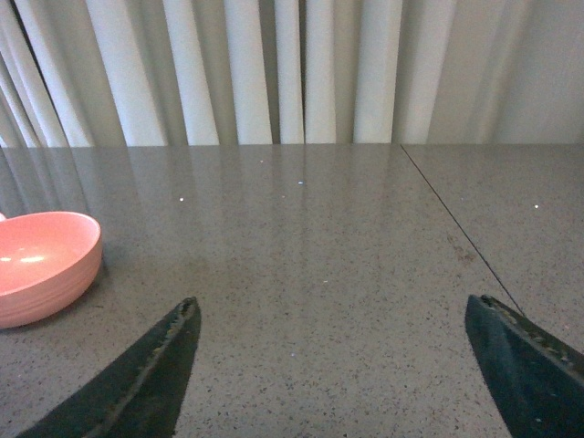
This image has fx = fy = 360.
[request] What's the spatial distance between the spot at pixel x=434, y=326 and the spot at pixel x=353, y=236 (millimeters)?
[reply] 149 mm
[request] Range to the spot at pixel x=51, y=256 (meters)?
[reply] 0.377 m
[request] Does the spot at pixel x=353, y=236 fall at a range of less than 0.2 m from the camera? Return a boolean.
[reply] false
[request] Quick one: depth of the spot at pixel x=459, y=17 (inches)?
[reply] 24.1 in
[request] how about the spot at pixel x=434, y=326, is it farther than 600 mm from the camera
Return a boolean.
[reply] false
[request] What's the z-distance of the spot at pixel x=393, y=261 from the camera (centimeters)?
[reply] 38.2 cm
